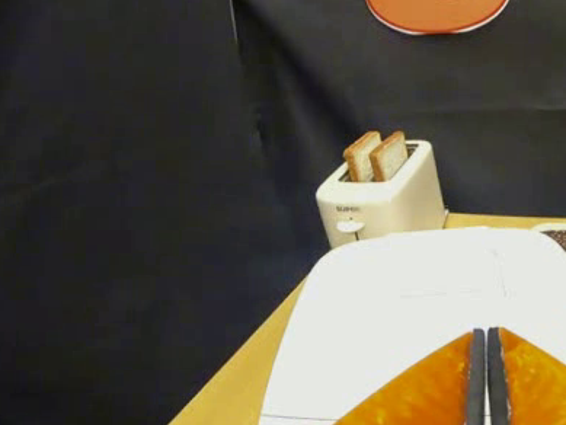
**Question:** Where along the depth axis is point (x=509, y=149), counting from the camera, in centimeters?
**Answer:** 75.9

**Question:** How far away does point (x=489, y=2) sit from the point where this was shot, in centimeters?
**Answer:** 65.1

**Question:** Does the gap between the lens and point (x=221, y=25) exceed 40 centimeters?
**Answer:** yes

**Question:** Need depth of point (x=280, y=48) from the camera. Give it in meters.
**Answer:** 0.884

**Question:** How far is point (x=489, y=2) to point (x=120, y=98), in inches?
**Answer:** 26.4

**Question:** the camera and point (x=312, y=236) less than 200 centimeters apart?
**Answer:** yes

